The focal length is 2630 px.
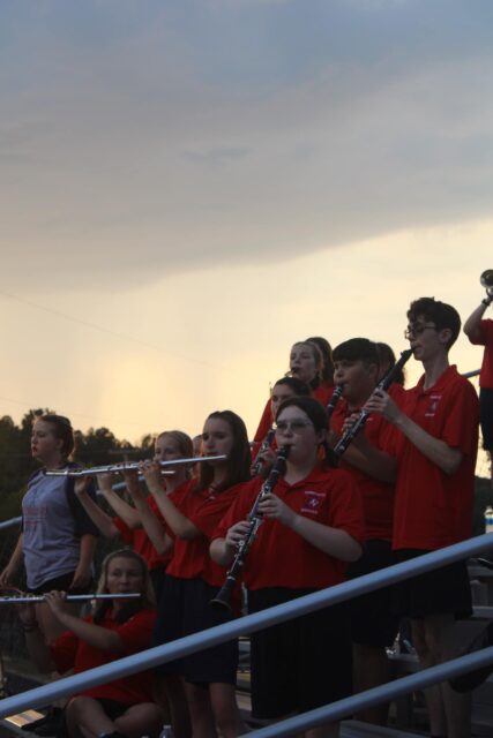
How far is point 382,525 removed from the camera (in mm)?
11133

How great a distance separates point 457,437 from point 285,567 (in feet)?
3.27

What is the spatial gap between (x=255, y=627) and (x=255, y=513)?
7.69 ft

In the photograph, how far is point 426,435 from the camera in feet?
33.0

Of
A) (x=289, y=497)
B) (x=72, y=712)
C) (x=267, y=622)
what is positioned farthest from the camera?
(x=72, y=712)

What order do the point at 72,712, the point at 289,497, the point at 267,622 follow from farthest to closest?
1. the point at 72,712
2. the point at 289,497
3. the point at 267,622

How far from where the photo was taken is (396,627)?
11.0m

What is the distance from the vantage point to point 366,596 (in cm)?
1116

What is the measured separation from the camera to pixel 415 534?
33.0 feet

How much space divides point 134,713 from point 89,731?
0.26 metres

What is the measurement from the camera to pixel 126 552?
39.7 feet

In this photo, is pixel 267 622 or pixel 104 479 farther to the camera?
pixel 104 479

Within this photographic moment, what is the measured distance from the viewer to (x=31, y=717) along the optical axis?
13320mm

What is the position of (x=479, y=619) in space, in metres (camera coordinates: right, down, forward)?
(1.07, 1.15, 12.07)

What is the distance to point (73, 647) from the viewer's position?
12766 mm

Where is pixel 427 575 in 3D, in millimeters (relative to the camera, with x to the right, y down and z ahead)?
(674, 771, 9789)

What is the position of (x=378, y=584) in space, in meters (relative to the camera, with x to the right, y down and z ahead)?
(0.35, 0.57, 7.02)

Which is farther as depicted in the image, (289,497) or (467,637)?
(467,637)

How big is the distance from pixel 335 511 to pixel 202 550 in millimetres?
1529

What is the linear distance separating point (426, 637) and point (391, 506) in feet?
3.78

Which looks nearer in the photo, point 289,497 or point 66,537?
point 289,497

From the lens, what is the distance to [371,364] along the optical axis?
1159cm

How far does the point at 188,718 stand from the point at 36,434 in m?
2.62
